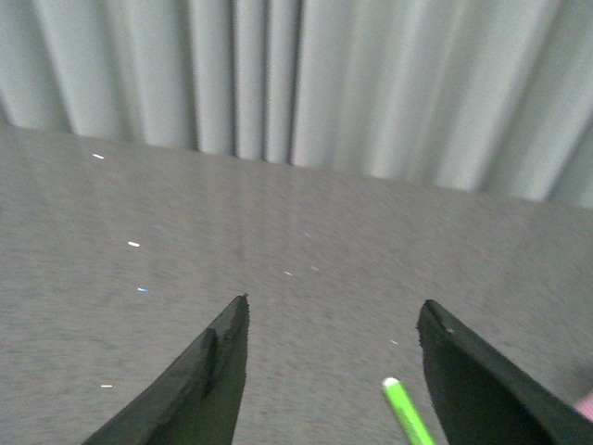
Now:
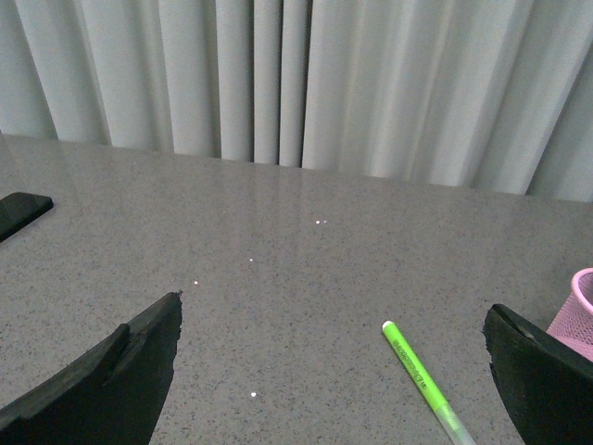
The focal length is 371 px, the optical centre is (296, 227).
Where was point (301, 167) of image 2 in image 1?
[291, 163]
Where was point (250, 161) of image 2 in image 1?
[232, 155]
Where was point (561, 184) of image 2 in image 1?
[586, 190]
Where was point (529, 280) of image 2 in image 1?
[557, 315]
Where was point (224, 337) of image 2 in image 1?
hidden
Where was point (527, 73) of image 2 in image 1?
[558, 61]
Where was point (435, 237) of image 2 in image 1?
[445, 256]
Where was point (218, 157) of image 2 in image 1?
[196, 149]
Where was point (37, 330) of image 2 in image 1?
out of view
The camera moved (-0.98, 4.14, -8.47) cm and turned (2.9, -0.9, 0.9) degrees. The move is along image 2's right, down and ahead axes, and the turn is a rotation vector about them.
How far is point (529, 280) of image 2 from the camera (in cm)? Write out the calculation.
Match in image 1: (557, 315)
Lens distortion: small
Without the rotation = (557, 315) rotated by (-2.9, 0.9, -0.9) degrees = (571, 332)
Disparity in y = 332 − 280 = 52 px
Pixels from centre = 332 − 227 = 105 px
Depth = (focal length × move down − pixels from centre × move ahead) / disparity = (371 × 4.14 − 105 × (-8.47)) / 52 = (1535.94 − (-889.35)) / 52 = 2425.29 / 52 = 46.6 cm
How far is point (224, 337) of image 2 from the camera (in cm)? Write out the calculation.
Match in image 1: hidden, so can't triangulate
Depth by eye ≈ 36.9 cm
